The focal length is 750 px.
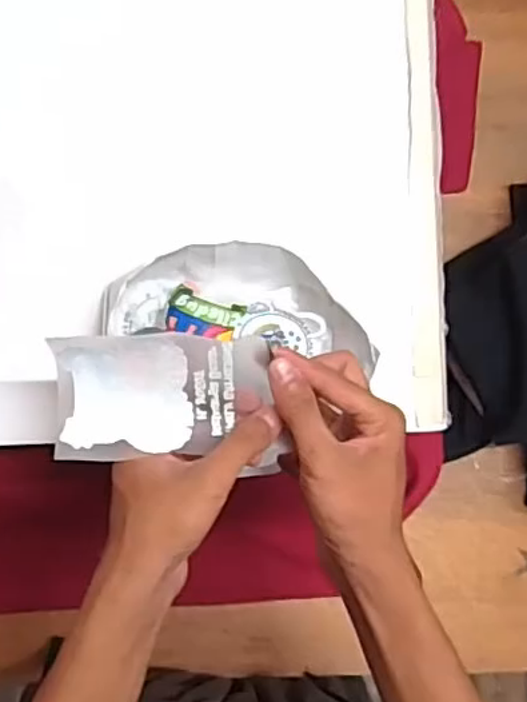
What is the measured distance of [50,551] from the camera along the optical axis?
26.39 inches

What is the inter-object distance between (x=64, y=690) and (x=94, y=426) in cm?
14.8

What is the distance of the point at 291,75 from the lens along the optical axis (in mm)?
623

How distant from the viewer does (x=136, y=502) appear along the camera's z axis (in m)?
0.409

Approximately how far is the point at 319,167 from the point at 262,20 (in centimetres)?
12.4

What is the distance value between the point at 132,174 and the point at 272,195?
114mm

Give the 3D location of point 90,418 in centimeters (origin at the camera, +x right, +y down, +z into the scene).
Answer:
(-10.4, 4.1, 43.6)

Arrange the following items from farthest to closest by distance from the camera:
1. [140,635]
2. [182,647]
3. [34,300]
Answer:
[182,647] → [34,300] → [140,635]

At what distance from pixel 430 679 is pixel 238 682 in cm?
30.2

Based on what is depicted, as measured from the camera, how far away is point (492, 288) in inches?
29.18

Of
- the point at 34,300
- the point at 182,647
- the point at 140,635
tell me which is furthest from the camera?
the point at 182,647

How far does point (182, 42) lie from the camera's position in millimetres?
610

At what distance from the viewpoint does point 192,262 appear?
0.555 metres

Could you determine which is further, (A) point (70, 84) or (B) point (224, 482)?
(A) point (70, 84)

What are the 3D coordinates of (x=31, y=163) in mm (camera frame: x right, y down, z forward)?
(-182, -144, 582)

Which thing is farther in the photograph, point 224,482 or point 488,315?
point 488,315

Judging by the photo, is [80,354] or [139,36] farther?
[139,36]

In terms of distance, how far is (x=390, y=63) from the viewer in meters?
0.623

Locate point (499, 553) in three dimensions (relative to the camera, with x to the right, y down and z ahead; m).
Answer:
(0.239, 0.208, 0.768)

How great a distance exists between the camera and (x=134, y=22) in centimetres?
60.1

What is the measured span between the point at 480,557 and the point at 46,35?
0.623m

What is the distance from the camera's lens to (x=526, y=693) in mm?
1554

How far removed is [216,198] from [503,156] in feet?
1.172
